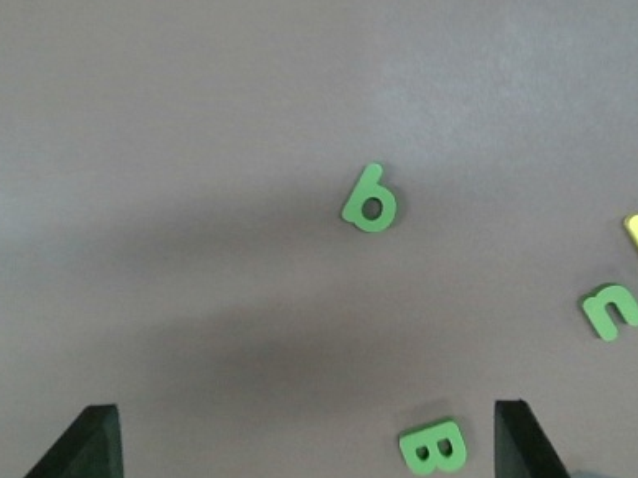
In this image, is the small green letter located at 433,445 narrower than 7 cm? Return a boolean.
true

